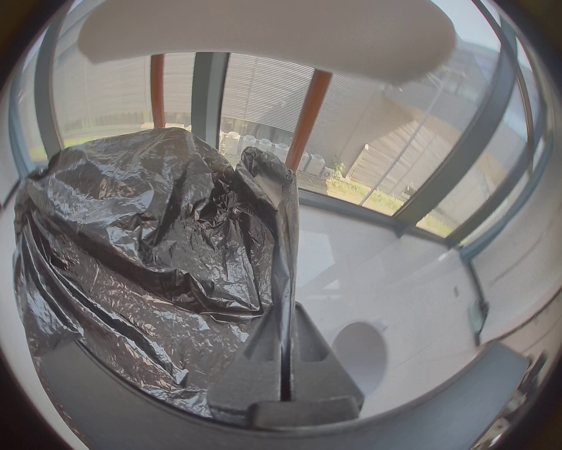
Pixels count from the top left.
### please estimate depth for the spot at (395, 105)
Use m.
0.517 meters

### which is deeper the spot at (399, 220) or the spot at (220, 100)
the spot at (399, 220)

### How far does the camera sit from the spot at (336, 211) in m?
0.960 meters

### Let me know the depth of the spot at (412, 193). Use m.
0.958 meters

